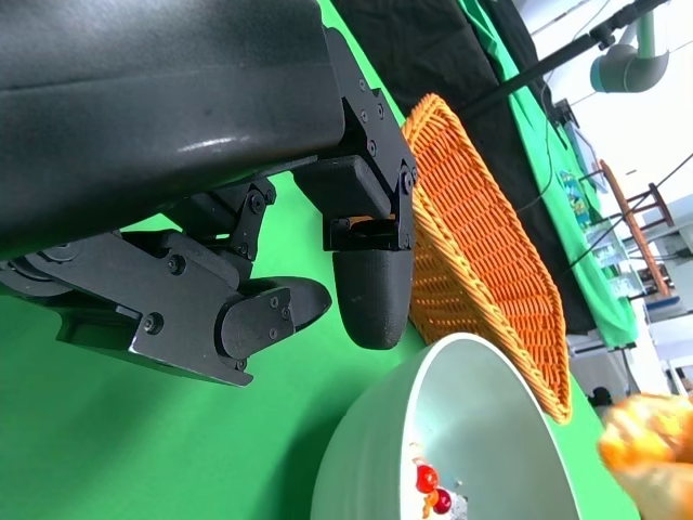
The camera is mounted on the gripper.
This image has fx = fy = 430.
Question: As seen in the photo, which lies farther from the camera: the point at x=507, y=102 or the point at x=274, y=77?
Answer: point at x=507, y=102

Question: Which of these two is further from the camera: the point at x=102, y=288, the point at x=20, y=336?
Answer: point at x=20, y=336

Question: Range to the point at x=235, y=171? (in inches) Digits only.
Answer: 2.6

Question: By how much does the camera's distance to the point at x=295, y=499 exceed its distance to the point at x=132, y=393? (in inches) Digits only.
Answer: 1.7

